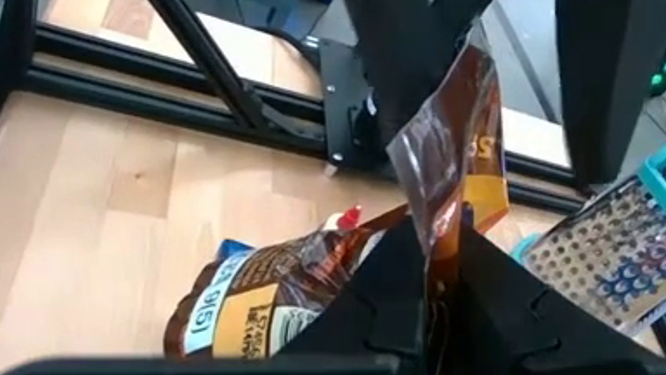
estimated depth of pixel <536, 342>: 6.1 centimeters.
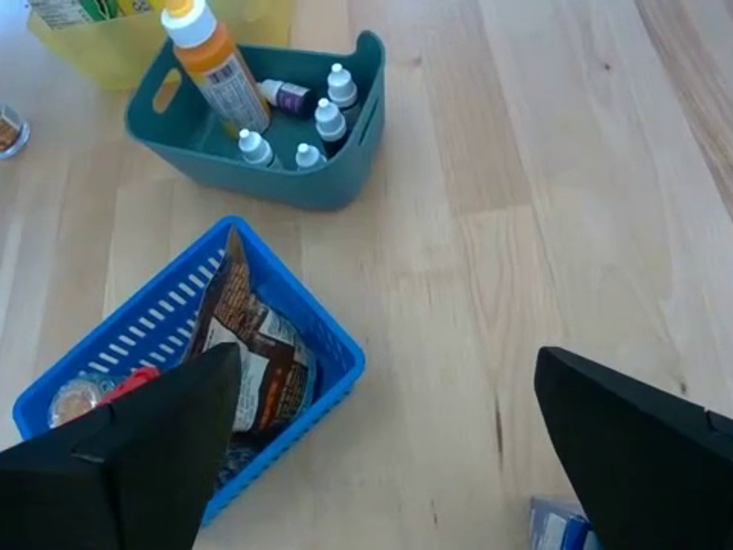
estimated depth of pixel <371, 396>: 26.8 centimeters.
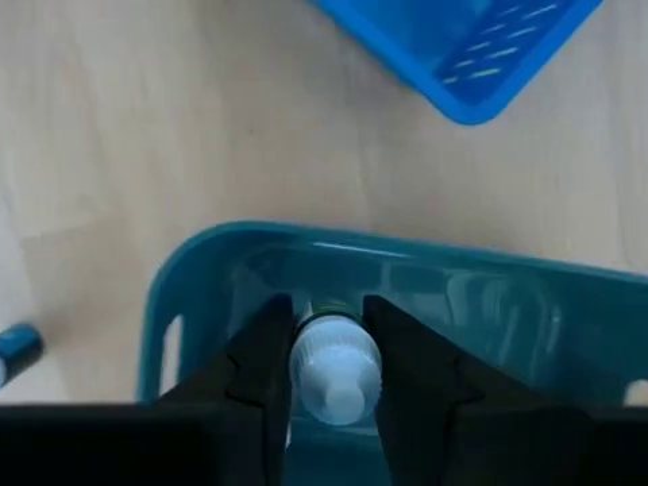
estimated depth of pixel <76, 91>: 16.1 centimeters.
